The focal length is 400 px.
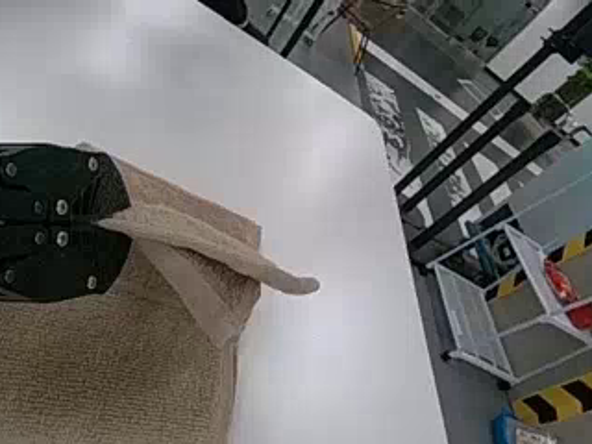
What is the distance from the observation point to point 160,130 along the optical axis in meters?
0.414

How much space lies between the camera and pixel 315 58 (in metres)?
3.586

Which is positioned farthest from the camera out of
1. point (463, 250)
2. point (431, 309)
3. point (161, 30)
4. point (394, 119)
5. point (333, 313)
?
point (394, 119)

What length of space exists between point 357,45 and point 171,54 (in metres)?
4.542

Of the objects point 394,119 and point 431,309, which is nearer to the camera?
point 431,309

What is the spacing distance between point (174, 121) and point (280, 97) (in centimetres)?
24.3

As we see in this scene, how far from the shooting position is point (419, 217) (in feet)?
8.890

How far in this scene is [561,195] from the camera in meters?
2.292

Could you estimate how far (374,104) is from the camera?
3.709 metres

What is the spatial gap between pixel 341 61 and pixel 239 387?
4.079m

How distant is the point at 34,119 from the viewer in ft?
1.068

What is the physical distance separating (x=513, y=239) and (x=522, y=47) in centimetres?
717.8

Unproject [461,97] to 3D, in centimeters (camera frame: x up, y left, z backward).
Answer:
(192.8, -253.7, -635.6)

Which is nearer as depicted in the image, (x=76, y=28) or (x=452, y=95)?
(x=76, y=28)

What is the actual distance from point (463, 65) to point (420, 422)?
8.157m

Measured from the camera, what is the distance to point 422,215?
2.767 meters

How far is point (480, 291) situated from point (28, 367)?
245.7 cm

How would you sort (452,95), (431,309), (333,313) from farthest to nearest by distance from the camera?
(452,95), (431,309), (333,313)

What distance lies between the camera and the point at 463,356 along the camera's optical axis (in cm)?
188.2

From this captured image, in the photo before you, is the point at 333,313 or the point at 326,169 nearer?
the point at 333,313

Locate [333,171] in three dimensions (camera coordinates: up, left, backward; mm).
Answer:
(73, -53, -581)

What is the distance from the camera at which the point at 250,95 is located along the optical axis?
0.581 metres

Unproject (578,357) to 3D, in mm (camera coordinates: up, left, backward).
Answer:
(-595, -1228, -1838)
